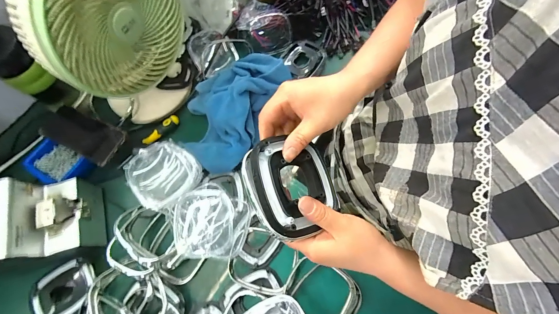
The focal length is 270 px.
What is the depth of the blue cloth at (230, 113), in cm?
56.3
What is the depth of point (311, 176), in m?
0.283
